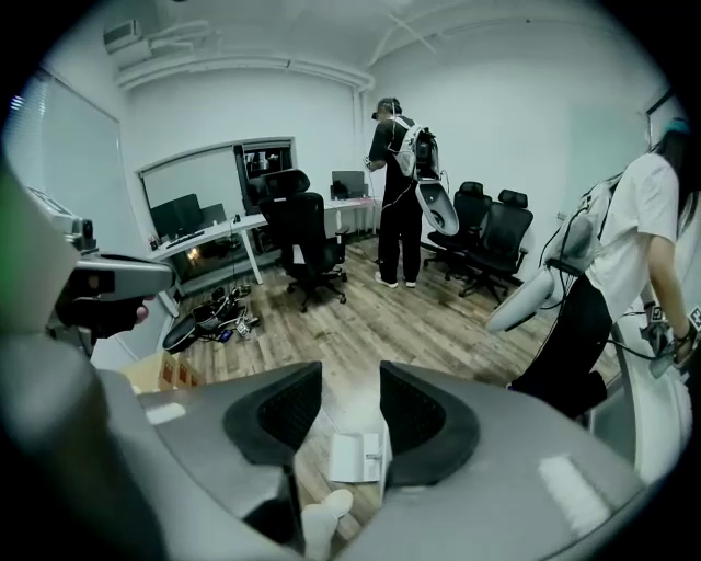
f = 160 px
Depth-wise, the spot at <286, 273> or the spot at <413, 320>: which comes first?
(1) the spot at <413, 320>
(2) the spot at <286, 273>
1
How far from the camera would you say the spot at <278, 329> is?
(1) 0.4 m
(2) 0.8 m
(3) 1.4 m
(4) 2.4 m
3
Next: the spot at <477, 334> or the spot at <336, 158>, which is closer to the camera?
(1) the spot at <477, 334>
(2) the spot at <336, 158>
1
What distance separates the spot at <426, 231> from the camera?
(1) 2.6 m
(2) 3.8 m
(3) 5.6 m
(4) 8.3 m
1
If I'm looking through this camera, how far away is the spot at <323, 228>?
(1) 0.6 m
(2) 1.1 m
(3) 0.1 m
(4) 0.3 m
2
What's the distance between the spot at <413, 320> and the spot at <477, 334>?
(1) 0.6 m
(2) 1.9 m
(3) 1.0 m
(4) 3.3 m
1
